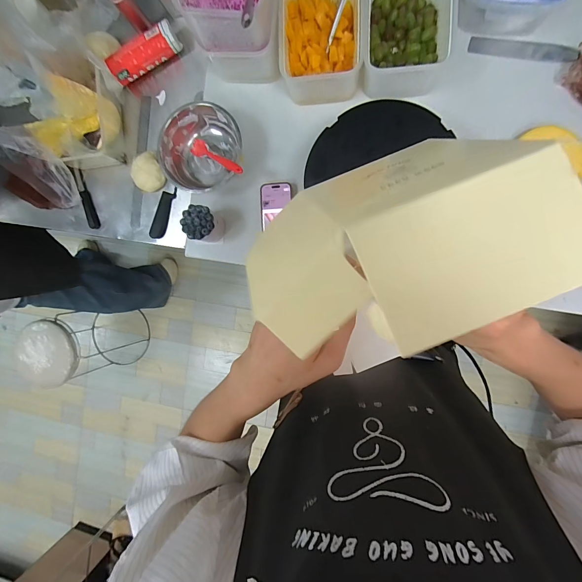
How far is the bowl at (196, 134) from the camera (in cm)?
69.2
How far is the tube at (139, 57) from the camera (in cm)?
71.7
